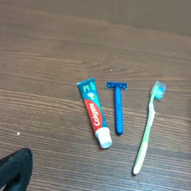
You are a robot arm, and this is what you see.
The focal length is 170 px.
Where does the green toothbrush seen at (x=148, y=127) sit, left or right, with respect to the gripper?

right

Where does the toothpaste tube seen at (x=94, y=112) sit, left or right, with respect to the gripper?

left

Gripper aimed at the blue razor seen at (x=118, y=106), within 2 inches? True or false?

false

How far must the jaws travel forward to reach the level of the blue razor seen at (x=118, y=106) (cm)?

around 18.5 centimeters

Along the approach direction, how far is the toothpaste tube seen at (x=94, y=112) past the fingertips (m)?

around 0.155 meters

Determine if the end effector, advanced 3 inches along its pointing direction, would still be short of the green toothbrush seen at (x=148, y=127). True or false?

true

